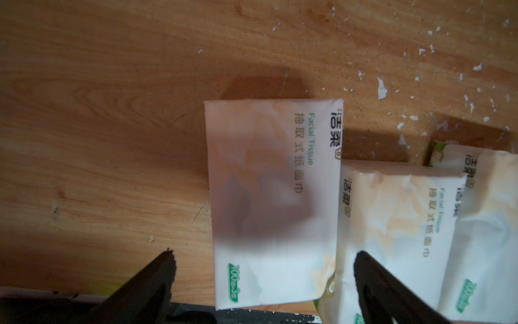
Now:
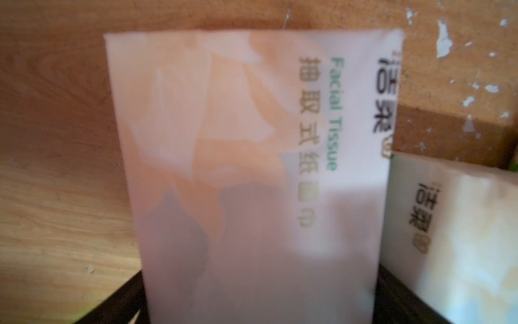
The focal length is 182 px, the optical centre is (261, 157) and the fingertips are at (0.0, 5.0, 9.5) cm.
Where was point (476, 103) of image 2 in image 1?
[405, 127]
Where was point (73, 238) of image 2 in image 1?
[142, 216]
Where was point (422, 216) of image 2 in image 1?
[346, 197]
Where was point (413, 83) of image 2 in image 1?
[364, 114]
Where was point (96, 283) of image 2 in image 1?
[154, 249]
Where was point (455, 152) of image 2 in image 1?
[394, 158]
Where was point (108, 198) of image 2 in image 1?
[168, 188]
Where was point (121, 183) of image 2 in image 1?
[178, 178]
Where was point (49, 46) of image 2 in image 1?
[140, 92]
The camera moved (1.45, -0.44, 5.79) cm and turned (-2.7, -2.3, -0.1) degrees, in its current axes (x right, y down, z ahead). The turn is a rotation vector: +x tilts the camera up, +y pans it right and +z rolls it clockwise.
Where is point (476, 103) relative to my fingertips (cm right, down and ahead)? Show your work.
Same point in image 1: (405, 127)
Lens distortion: small
Without the rotation = (405, 127) rotated by (2.7, 2.3, 0.1) degrees = (419, 117)
Shift in x = 419 − 476 = -57 px
Pixels from centre = 419 − 261 = 158 px
Depth = (focal length × move right − pixels from centre × move ahead) / shift = (182 × 1.45 − 158 × 5.79) / (-57) = (263.9 − 914.82) / (-57) = -650.92 / (-57) = 11.4 cm
Right of the camera ≈ 13.6 cm
Down from the camera ≈ -3.1 cm
Offset = (right, down, depth) − fingertips = (13.6, -3.1, 11.4) − (0.0, 5.0, 9.5) = (13.6, -8.1, 1.9) cm
If I closed now, would that point be between the fingertips? no
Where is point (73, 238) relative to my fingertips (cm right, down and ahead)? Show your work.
Same point in image 1: (142, 216)
Lens distortion: small
Without the rotation = (142, 216) rotated by (2.7, 2.3, 0.1) degrees = (154, 205)
Shift in x = 154 − 73 = 81 px
Pixels from centre = 154 − 261 = -107 px
Depth = (focal length × move right − pixels from centre × move ahead) / shift = (182 × 1.45 − (-107) × 5.79) / 81 = (263.9 − (-619.53)) / 81 = 883.43 / 81 = 10.9 cm
Right of the camera ≈ -11.3 cm
Down from the camera ≈ 4.6 cm
Offset = (right, down, depth) − fingertips = (-11.3, 4.6, 10.9) − (0.0, 5.0, 9.5) = (-11.3, -0.4, 1.4) cm
If I closed now, would that point be between the fingertips? no
